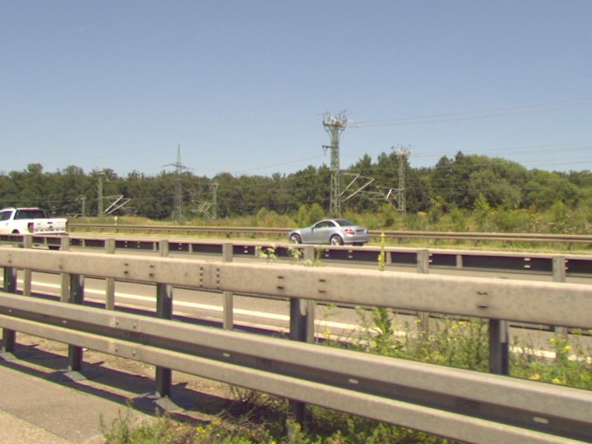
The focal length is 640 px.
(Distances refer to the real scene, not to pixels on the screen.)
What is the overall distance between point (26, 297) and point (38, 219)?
15082mm

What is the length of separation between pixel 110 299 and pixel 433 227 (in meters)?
25.9

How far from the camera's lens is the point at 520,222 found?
32.9m

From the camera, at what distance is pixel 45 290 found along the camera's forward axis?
1336 cm

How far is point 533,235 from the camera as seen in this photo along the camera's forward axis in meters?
26.8

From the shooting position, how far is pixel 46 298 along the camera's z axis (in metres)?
11.8

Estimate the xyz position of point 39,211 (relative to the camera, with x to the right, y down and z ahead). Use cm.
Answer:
(-1032, -42, 2575)

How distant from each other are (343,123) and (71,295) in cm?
5106

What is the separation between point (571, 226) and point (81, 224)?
2203 cm

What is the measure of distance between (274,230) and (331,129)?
2174 centimetres

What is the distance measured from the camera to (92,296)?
41.3ft

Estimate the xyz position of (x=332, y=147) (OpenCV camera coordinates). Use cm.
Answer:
(351, -713, 6263)

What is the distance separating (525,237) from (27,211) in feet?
67.7

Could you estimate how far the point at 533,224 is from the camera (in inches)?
1281

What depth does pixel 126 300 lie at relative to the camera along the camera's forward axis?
38.9 ft

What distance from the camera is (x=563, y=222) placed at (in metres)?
31.1

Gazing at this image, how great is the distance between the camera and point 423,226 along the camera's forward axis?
36949 mm

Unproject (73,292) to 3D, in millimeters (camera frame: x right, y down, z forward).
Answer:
(-4482, 1378, 13022)
